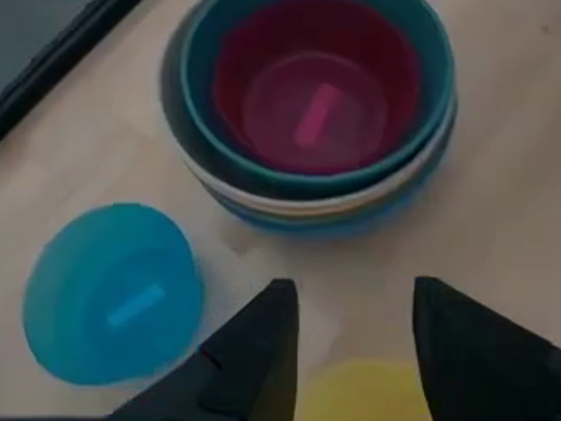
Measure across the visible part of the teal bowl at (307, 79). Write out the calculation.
Actual size ~ 16.1 cm
Edges: (163, 79), (454, 79)
Size in pixels = 454 - 163 = 291 px
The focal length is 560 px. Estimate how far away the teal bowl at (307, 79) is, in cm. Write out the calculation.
Distance = focal length * actual size / size in pixels = 560 * 16.1 / 291 = 31.0 cm
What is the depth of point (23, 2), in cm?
176.1
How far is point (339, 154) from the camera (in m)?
0.337
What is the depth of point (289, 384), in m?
0.091
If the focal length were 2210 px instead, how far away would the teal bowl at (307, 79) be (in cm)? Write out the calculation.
Distance = focal length * actual size / size in pixels = 2210 * 16.1 / 291 = 122.3 cm
